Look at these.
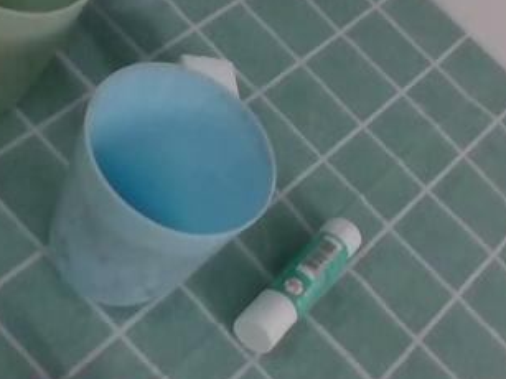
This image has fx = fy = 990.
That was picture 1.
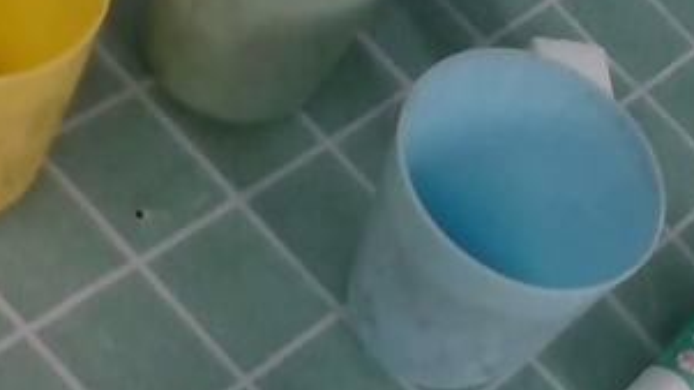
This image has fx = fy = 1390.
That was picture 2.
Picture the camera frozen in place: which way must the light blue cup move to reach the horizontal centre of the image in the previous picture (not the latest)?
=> right
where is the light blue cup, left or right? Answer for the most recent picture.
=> right
